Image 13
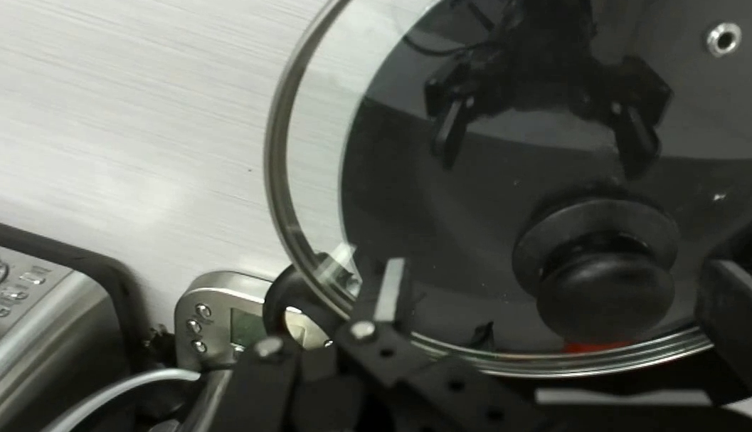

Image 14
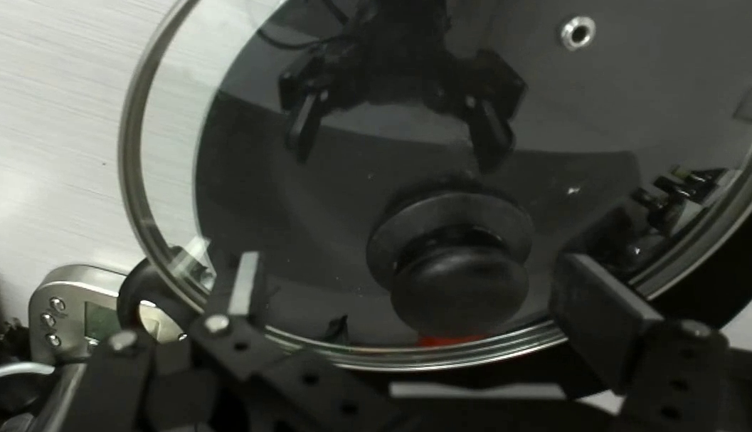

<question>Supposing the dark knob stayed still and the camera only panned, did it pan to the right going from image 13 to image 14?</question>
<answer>yes</answer>
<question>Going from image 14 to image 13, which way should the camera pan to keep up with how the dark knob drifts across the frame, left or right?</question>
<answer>right</answer>
